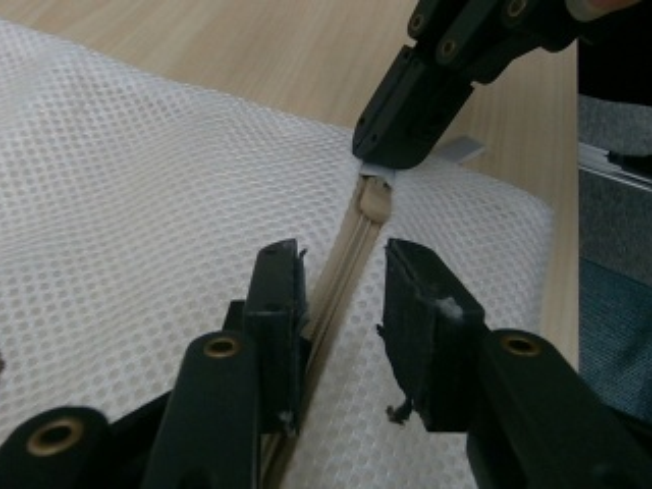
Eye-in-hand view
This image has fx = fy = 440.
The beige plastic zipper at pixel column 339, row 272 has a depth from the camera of 15.1 centimeters.
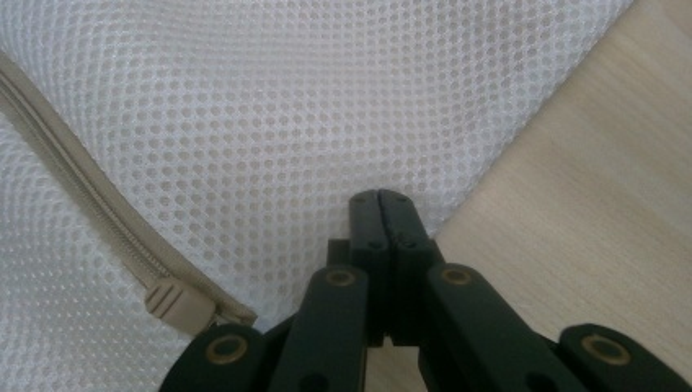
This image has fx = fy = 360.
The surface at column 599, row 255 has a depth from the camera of 11.0 centimeters.
